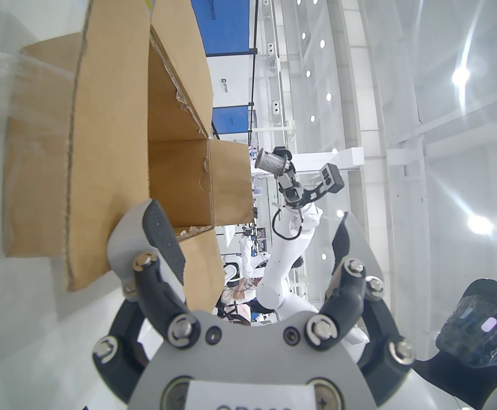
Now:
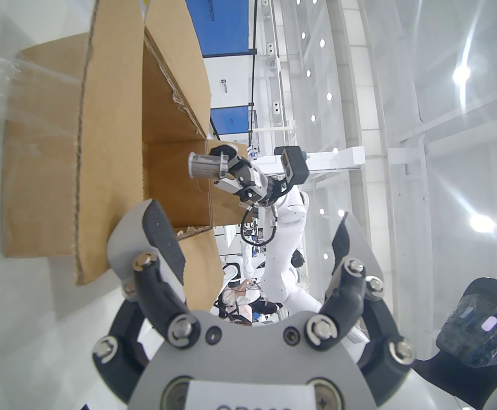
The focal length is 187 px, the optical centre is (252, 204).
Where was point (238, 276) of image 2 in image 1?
[237, 276]
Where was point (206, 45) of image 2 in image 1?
[208, 44]
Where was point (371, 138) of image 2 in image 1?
[370, 139]
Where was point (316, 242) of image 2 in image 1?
[314, 243]
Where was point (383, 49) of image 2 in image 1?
[383, 51]
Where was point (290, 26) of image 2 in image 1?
[290, 27]
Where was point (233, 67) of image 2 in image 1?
[234, 66]
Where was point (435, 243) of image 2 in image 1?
[433, 244]
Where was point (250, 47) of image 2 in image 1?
[250, 47]
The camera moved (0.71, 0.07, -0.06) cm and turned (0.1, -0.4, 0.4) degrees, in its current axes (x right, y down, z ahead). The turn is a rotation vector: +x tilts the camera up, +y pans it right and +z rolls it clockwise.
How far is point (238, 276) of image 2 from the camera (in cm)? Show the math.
Match in image 1: (237, 276)
Lens distortion: small
Corrected for the turn = (237, 276) rotated by (-0.1, 0.4, -0.4) degrees = (239, 276)
Shift in x = 239 − 238 = 1 px, too small to triangulate
Depth by eye ≈ 214.6 cm
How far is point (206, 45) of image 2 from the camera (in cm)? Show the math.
Match in image 1: (208, 44)
Lens distortion: too large to triangulate
Depth by eye ≈ 238.3 cm
